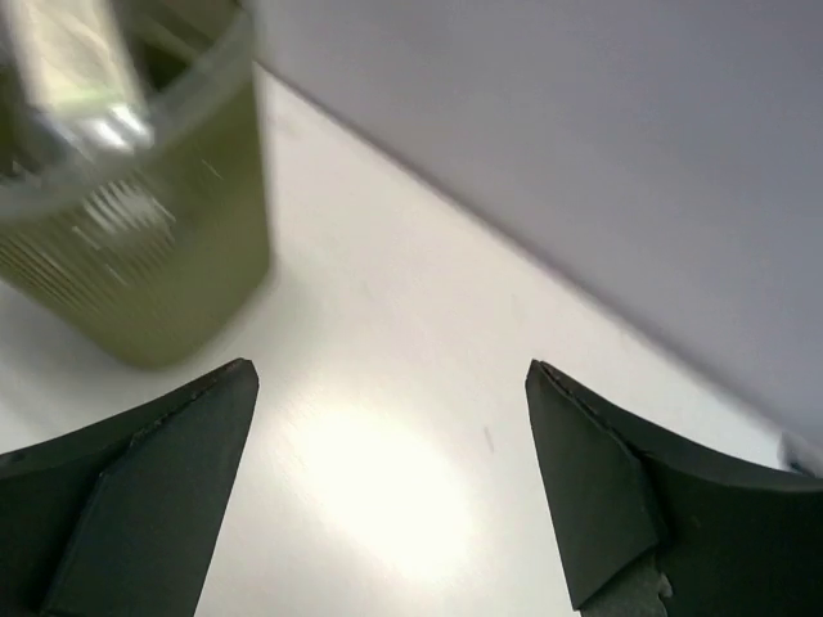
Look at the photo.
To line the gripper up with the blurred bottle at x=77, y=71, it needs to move 195 millimetres to the left.
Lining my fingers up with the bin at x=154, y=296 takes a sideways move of 189 millimetres to the left.
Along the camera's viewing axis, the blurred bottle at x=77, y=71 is 297 millimetres out.
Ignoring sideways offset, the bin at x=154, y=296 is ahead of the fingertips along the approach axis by 168 millimetres.
